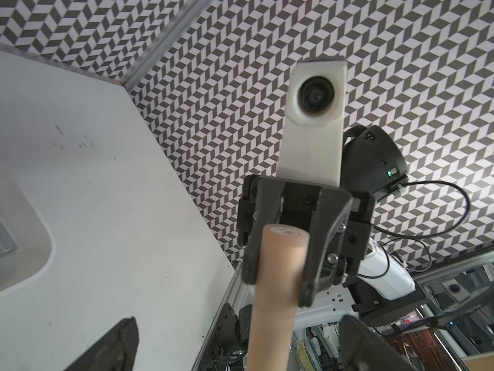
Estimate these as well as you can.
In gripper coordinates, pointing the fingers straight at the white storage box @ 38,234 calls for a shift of 26.5 cm to the left and 8.3 cm down.
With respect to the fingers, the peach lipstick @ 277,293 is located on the right.
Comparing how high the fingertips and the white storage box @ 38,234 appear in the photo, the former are lower.
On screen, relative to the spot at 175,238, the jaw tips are lower.
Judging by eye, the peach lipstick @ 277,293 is 10.5 cm from the camera.
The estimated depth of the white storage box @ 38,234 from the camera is 29.4 cm.
